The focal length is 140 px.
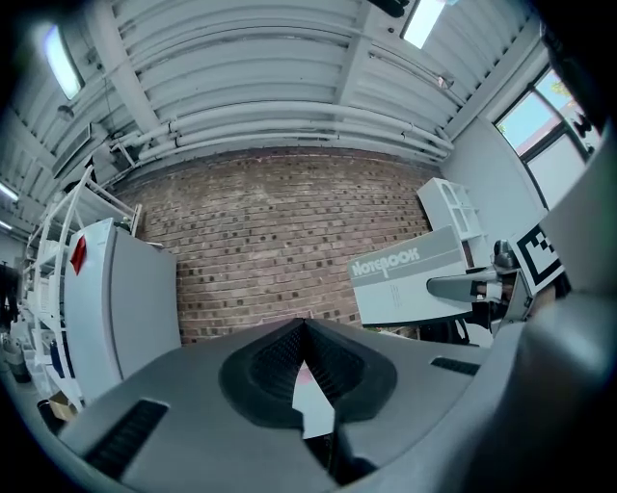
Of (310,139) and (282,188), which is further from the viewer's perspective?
(310,139)

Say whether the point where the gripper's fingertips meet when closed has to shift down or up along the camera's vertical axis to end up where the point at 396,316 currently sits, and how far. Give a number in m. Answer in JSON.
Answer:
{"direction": "down", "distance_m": 0.068}

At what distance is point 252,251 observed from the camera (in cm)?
96.5

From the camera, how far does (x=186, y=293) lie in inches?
31.87

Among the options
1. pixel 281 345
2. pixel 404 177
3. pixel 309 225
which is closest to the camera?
pixel 281 345

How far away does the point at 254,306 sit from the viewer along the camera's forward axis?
2.850 feet

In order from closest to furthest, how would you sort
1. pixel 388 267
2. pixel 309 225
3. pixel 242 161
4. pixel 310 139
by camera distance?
pixel 388 267 → pixel 309 225 → pixel 242 161 → pixel 310 139

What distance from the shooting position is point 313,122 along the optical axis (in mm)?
1082

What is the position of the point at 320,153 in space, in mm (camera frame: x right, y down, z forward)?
(129, -959, 1336)

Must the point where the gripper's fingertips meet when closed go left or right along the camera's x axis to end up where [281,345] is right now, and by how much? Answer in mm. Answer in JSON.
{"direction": "left", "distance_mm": 24}

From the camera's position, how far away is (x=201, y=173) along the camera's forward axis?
1.077 metres

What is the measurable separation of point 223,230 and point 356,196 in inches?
44.64

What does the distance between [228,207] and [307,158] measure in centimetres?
86.6

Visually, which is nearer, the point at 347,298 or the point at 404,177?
the point at 347,298

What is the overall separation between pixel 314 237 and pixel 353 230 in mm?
326

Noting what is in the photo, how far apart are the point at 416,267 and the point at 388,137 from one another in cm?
178.5

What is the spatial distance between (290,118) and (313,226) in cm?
100.7

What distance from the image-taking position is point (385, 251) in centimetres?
23.2

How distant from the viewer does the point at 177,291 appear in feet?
2.622

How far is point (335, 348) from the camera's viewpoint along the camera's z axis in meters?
0.072

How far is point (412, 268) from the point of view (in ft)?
0.661

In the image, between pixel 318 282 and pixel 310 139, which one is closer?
pixel 318 282

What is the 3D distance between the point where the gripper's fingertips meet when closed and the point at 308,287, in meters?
0.876

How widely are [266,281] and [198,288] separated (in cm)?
48.5

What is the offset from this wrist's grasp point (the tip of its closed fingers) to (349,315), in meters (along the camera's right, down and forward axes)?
(0.283, 0.427, 0.835)

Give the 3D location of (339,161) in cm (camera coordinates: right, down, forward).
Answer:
(32.5, -87.8, 134.2)

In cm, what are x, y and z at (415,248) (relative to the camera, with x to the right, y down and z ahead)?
(16.8, 0.3, 19.8)
